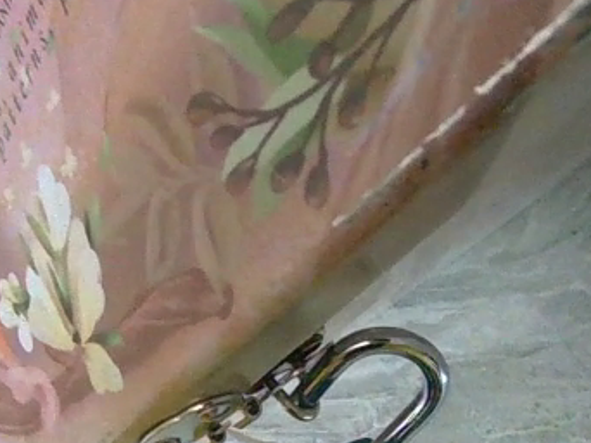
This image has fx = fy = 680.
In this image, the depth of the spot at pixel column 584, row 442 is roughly 5 inches.
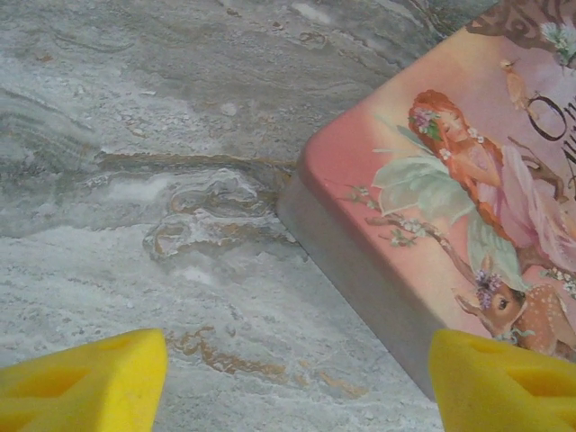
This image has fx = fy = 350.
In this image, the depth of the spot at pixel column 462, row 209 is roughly 6 inches.
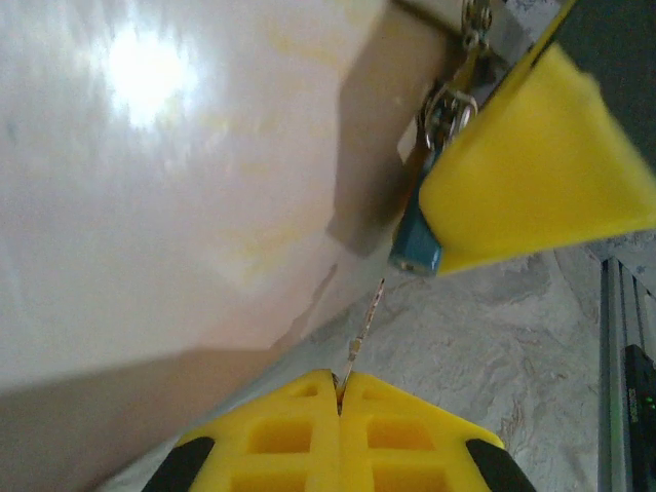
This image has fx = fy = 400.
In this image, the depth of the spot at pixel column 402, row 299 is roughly 11 inches.
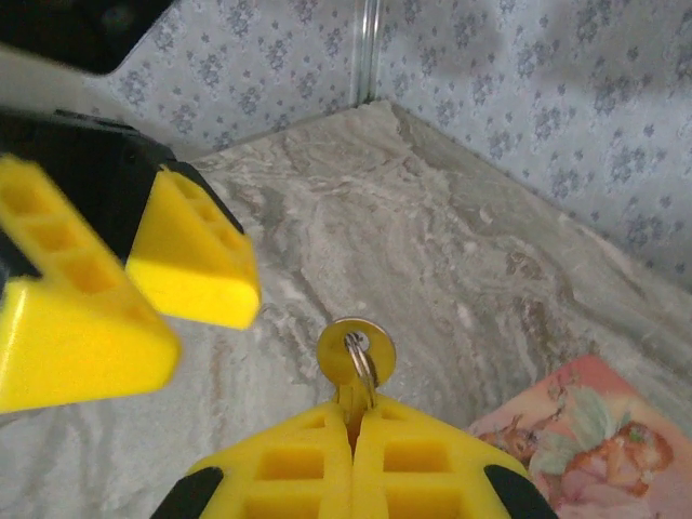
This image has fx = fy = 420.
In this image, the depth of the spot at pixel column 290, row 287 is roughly 19 inches.
